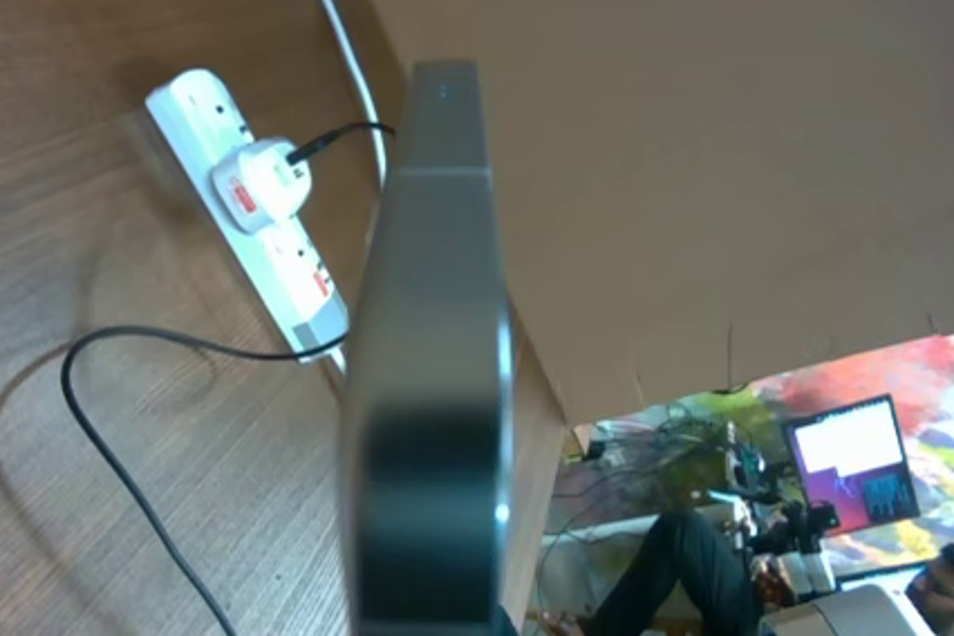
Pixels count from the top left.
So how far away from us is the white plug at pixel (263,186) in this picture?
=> ~45.2 cm
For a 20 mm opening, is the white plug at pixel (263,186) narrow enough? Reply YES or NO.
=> NO
